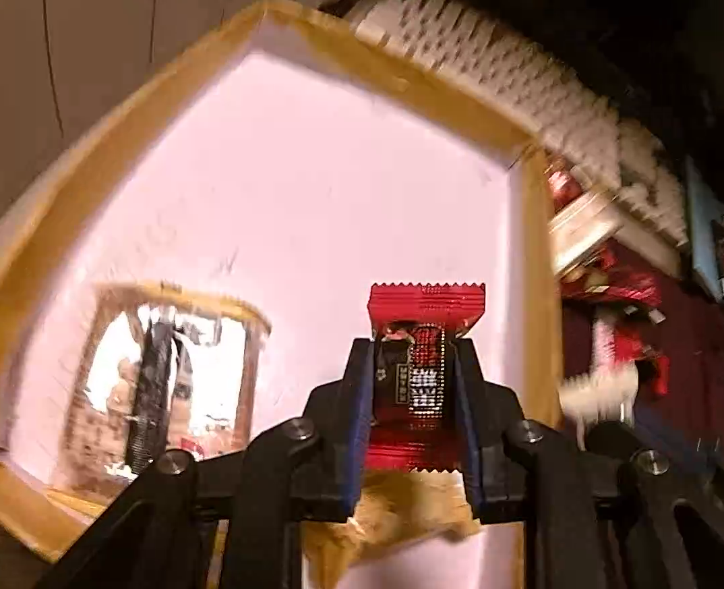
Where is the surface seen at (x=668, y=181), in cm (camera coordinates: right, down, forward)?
(34.6, -12.1, 36.5)

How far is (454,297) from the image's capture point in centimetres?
12.9

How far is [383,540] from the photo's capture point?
0.126 m

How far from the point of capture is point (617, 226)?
0.269 metres

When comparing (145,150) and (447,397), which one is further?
(145,150)

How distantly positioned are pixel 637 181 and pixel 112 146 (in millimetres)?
436

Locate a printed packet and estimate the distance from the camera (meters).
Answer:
(172, 378), 0.141 meters

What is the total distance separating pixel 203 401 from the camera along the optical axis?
14.3cm

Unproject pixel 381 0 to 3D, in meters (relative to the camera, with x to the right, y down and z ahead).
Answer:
(0.010, -0.257, 0.301)

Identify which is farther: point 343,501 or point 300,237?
point 300,237

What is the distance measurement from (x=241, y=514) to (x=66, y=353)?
129 millimetres

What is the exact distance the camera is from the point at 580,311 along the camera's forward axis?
0.862ft

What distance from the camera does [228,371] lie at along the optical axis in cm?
15.2

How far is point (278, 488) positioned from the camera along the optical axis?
0.068 metres

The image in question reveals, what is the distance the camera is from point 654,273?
0.326m

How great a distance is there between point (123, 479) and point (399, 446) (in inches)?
3.83

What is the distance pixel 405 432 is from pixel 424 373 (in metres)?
0.018

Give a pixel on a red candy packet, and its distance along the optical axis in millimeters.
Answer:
(425, 344), 122 millimeters
